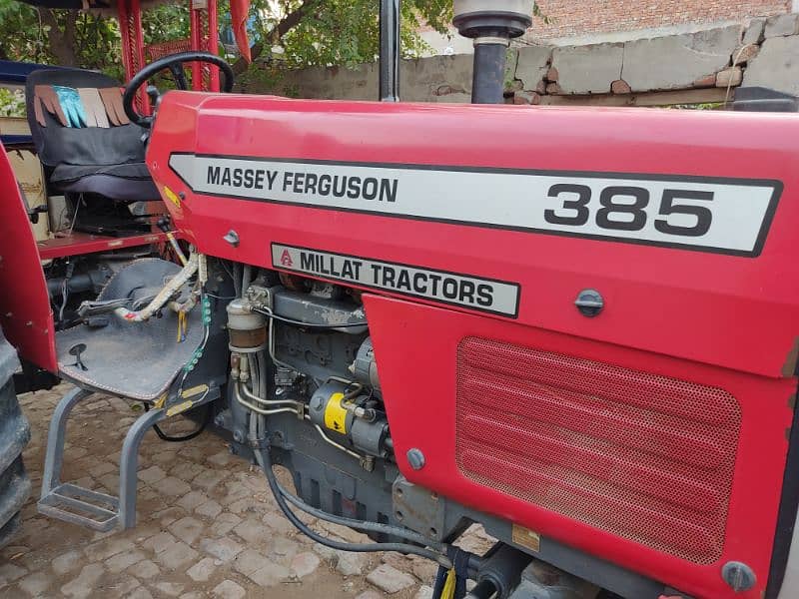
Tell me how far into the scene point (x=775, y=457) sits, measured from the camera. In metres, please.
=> 1.47
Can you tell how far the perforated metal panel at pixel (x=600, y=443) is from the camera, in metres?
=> 1.62
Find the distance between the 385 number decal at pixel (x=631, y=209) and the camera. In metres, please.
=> 1.54
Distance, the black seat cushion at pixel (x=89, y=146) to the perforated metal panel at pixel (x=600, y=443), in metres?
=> 2.53
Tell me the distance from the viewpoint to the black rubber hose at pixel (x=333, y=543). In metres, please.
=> 2.22
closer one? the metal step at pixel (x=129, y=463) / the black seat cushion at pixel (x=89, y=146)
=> metal step
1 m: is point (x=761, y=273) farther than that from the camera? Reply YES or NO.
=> YES.
